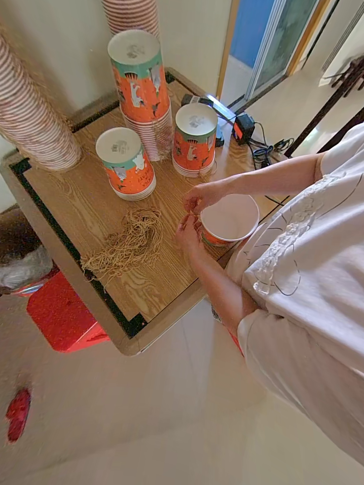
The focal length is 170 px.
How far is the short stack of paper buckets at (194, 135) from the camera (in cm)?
58.4
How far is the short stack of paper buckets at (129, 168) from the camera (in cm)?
55.9
